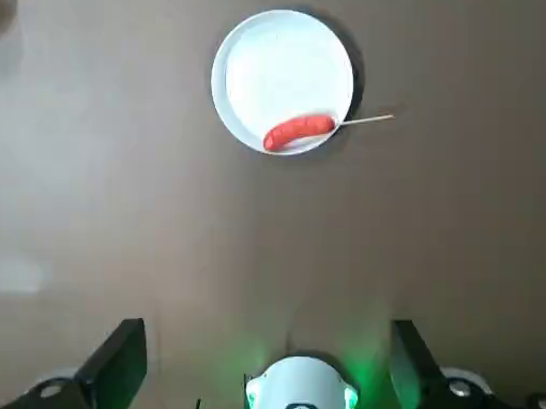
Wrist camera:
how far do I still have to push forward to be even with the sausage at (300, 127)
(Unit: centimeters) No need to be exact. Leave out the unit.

40

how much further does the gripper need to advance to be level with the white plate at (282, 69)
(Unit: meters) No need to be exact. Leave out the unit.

0.41

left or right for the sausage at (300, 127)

right

